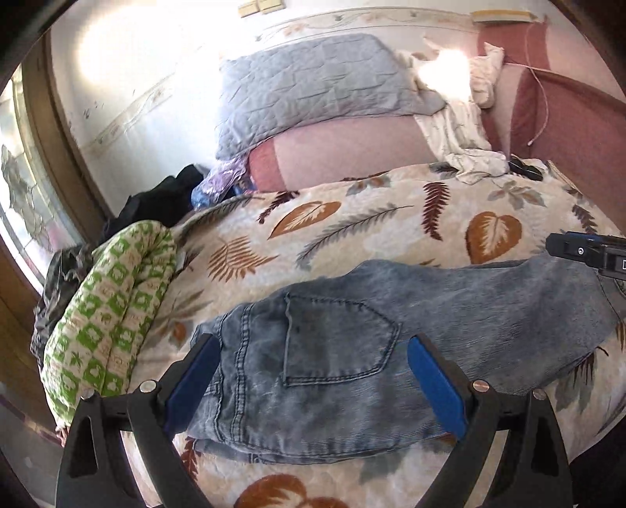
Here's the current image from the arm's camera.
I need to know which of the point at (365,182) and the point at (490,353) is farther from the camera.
The point at (365,182)
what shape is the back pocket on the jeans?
it's a five-sided patch with straight sides and a shallow point at one end.
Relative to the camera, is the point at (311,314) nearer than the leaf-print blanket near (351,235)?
Yes
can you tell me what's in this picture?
a folded pair of faded jeans lies on a bed with a leaf-patterned cover, with pillows and assorted cloths around it and black and blue gripper jaws in the foreground.
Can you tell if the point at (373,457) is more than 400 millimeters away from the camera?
No
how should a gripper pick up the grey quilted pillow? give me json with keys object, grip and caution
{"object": "grey quilted pillow", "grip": "pinch a corner or edge firmly and lift slowly", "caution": "avoid snagging the white cloth next to it"}
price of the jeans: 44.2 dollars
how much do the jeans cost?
44.2 dollars
